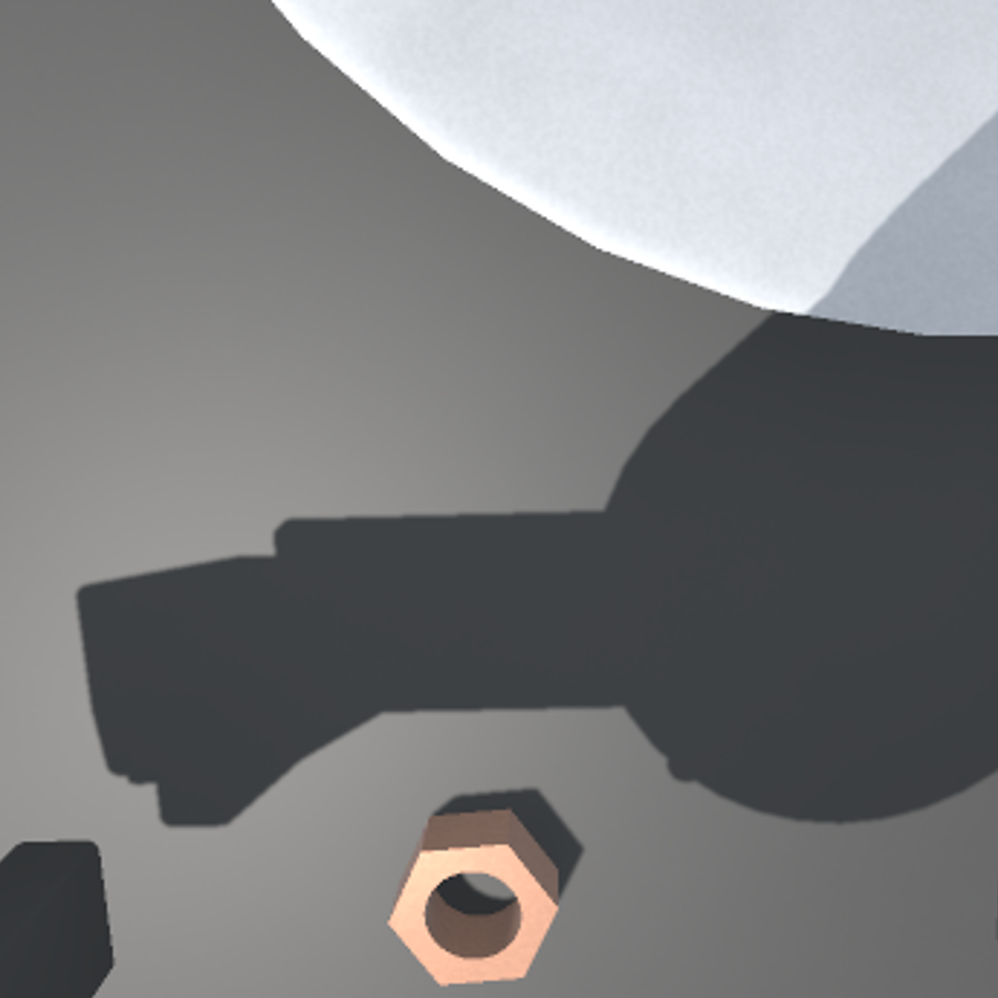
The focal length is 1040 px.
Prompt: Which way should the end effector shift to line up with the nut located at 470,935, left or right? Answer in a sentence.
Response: Measured against the claw, the nut located at 470,935 lies left.

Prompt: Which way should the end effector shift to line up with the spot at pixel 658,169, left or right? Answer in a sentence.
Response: Measured against the claw, the spot at pixel 658,169 lies right.

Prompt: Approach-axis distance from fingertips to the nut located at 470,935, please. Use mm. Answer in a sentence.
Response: Depth-wise, along the approach, the nut located at 470,935 lies in front of the fingers by 17 millimetres.

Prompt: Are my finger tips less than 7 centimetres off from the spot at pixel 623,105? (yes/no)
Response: no

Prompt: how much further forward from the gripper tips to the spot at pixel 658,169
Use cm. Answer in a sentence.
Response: Projected onto the approach axis, the distance from the fingertips to the spot at pixel 658,169 comes to 0.5 centimetres.

